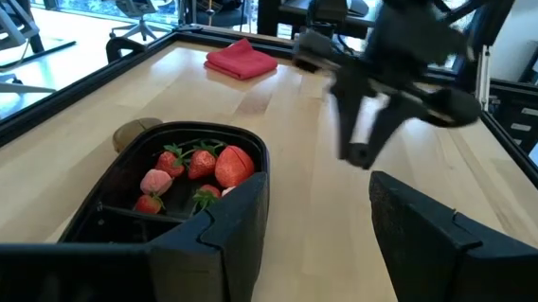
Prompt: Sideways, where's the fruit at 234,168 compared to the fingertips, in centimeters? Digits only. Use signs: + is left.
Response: 7.0

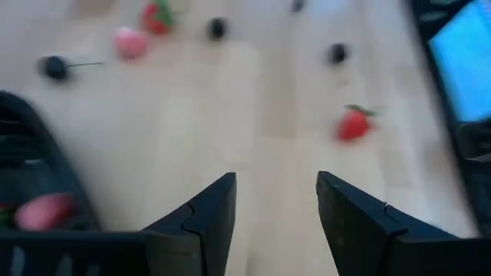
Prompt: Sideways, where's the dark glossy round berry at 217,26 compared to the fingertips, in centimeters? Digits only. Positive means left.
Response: 4.8

